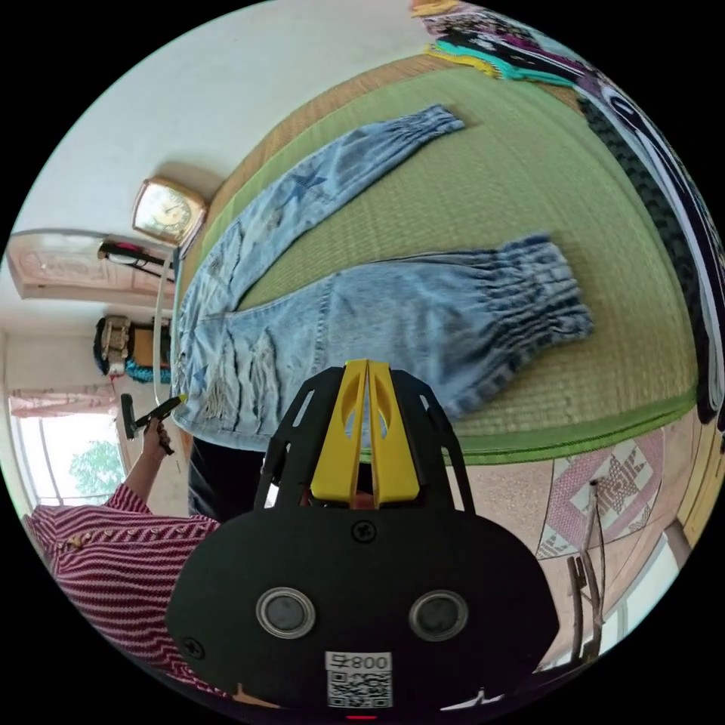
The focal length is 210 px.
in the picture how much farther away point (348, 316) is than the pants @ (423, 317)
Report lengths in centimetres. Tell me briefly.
Approximately 4.0 centimetres.
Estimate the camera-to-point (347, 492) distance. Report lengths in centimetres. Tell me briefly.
Looks like 6.0 centimetres.
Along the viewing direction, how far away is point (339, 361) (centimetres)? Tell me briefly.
Roughly 24.4 centimetres.
